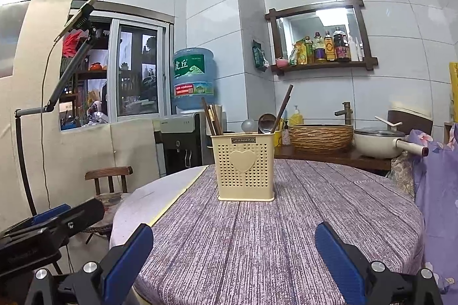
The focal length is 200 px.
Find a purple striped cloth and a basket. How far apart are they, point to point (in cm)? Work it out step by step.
Purple striped cloth: at (239, 275), depth ≈ 22.7 cm
Basket: at (243, 157), depth ≈ 44.0 cm
Difference across the image ≈ 15.7 cm
Depth difference = 44.0 - 22.7 = 21.3 cm
Distance = √(difference across the image² + depth difference²) = √(15.7² + 21.3²) = 26.5 cm
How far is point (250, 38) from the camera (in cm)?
112.7
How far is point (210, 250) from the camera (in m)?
0.28
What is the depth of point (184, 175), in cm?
72.6
